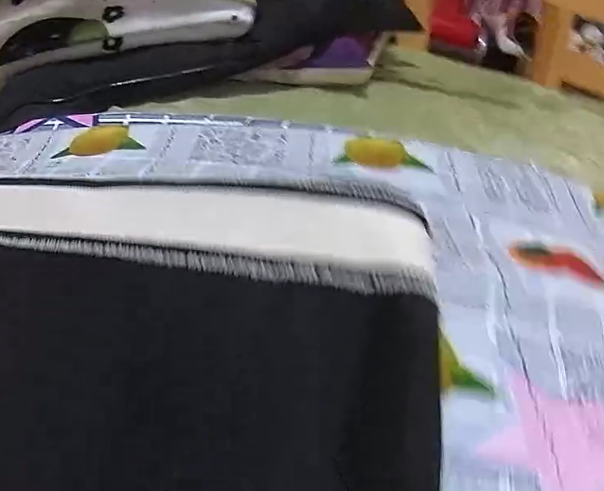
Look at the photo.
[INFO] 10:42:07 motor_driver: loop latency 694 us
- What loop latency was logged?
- The logged loop latency was 694 us.
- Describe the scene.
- A black piece of fabric with a white band lies on a colorful printed cloth. Behind it is a green surface with dark and silvery items, and some wooden furniture is visible at the top right.
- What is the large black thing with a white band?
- A piece of black fabric
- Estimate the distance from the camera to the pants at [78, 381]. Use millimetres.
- 152 mm
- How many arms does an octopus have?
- An octopus has eight arms.
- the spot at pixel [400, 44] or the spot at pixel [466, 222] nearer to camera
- the spot at pixel [466, 222]
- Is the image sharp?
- No, somewhat blurry
